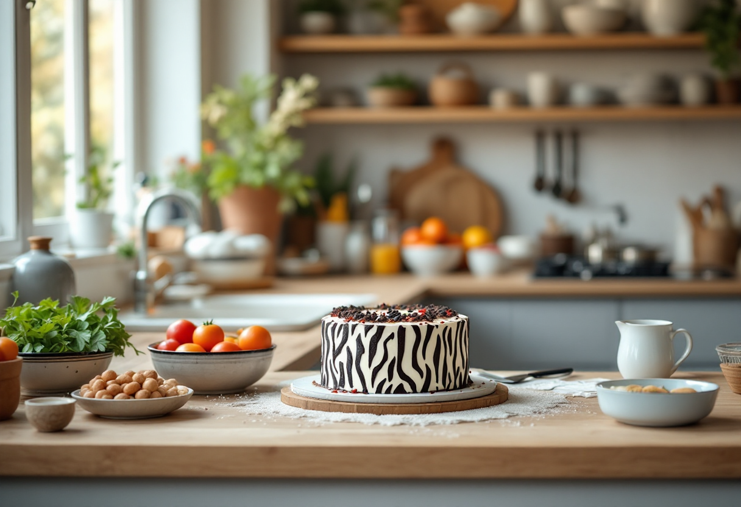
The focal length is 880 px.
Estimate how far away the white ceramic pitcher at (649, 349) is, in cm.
136.2
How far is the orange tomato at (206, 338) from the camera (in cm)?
140.0
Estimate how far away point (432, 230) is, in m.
3.715
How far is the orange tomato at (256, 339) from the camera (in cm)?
142.0
